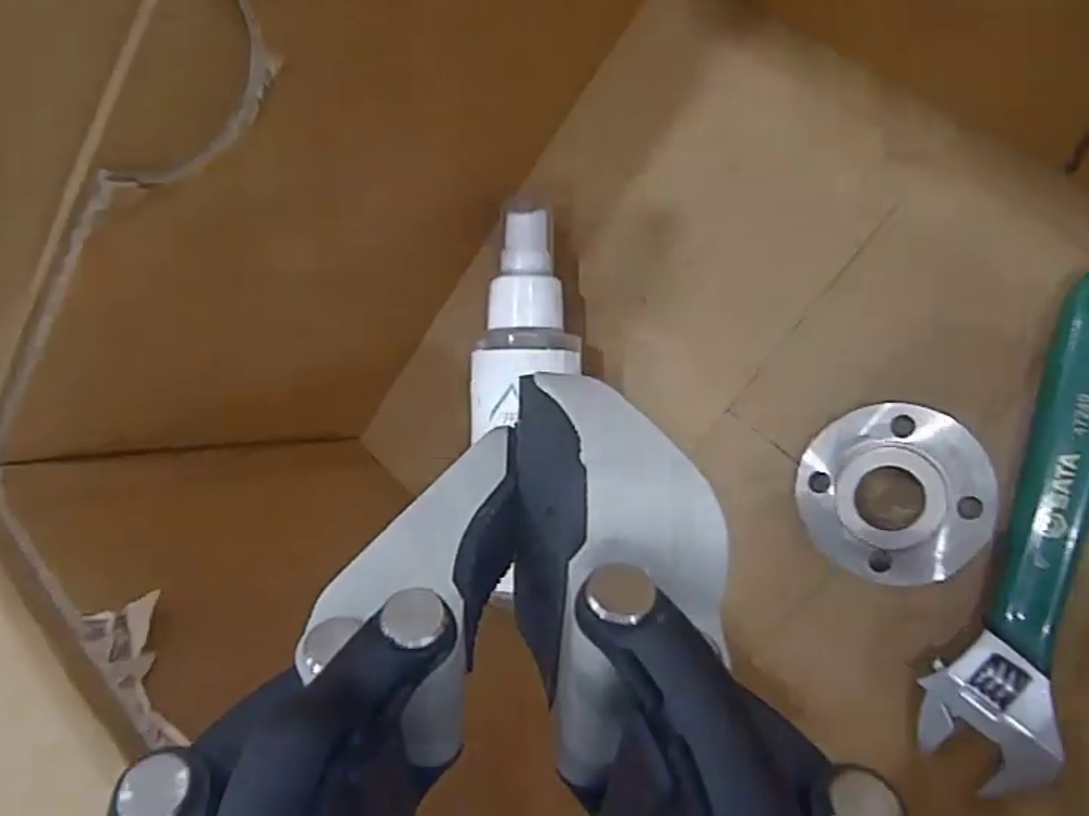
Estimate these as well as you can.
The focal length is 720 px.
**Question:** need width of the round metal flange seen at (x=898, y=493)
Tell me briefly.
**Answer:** 57 mm wide.

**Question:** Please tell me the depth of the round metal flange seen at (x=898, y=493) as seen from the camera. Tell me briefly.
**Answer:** It's about 217 mm away.

